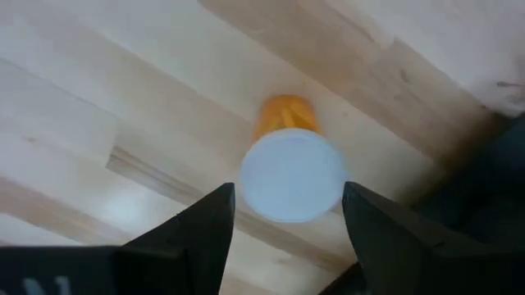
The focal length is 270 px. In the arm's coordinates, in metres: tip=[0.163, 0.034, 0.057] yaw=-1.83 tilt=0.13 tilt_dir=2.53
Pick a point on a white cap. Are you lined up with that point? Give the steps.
White cap: pixel (294, 174)
Going straight down, the gripper lands at: (290, 189)
Offset right in the image: about 0.000 m
Offset up in the image: about 0.006 m
Image right, in the arm's axes = (cos(yaw), sin(yaw)) = (cos(-1.83), sin(-1.83)) = (-0.256, -0.967)
Image up, in the arm's axes = (-sin(yaw), cos(yaw)) = (0.967, -0.256)
Move = offset right * image right + offset up * image up = 0.000 * (-0.256, -0.967) + 0.006 * (0.967, -0.256) = (0.006, -0.002) m
Target = tip + move = (0.163, 0.034) + (0.006, -0.002) = (0.169, 0.032) m
Length of the move = sqrt(0.006^2 + (-0.002)^2) = 0.006 m
Lined up (within 0.02 m)? 0.006 < 0.02, so yes
